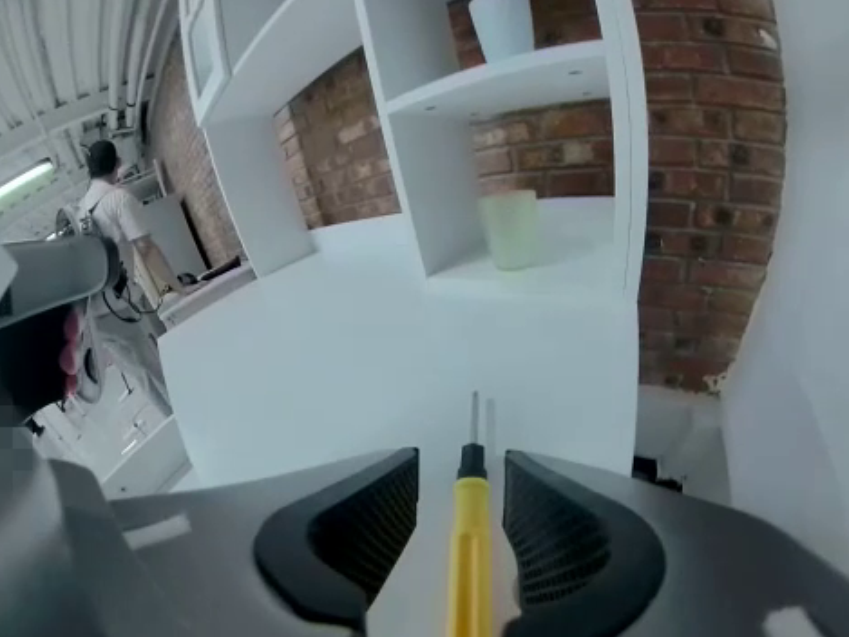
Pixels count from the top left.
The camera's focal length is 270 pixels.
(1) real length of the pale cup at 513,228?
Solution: ~10.4 centimetres
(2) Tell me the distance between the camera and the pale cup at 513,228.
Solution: ~34.4 centimetres
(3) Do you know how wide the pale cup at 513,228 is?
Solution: ~7.3 centimetres
